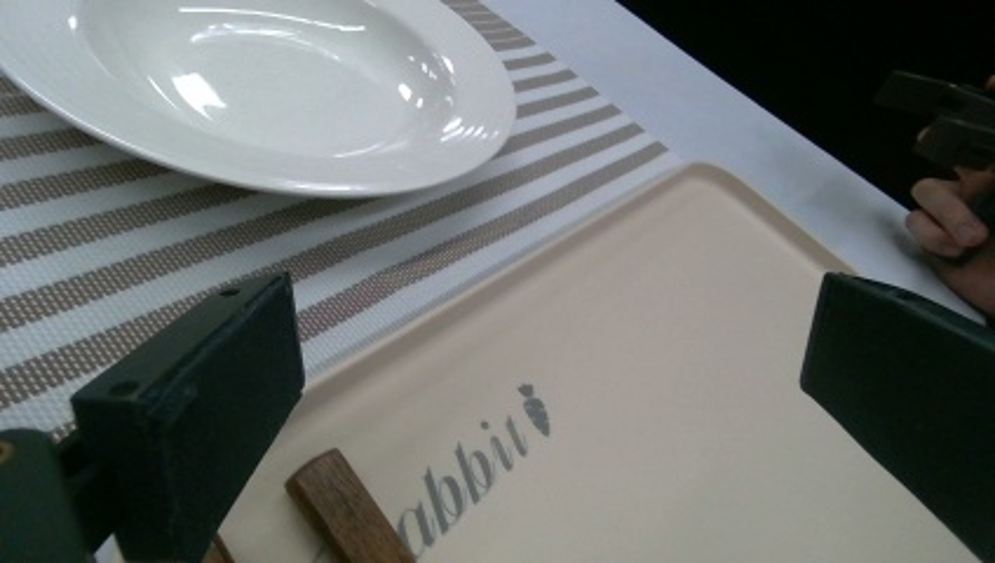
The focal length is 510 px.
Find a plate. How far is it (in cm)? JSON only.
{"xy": [334, 99], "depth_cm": 25.3}
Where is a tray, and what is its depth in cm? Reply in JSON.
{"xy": [578, 423], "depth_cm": 18.6}
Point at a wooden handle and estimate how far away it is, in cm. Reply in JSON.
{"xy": [327, 489], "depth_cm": 13.2}
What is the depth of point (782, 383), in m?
0.242
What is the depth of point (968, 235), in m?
0.351
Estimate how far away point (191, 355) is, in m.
0.062
